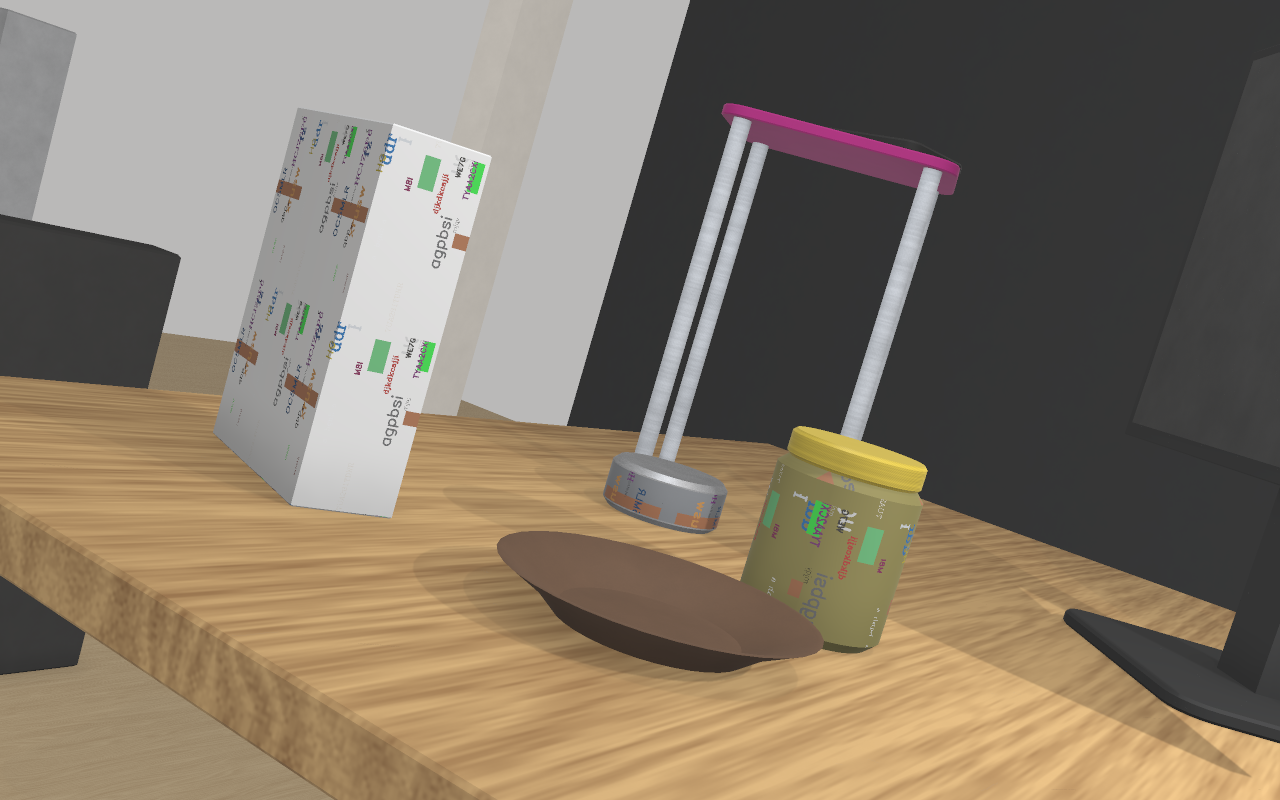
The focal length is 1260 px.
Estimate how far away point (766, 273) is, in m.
4.888
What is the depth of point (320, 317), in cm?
64.9
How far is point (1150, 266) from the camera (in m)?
3.499
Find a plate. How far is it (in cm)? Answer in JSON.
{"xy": [657, 603], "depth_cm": 64.4}
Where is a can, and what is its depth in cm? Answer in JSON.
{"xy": [664, 493], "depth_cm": 86.0}
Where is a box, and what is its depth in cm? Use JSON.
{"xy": [348, 309], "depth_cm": 63.0}
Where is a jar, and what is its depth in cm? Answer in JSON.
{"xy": [836, 534], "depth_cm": 65.5}
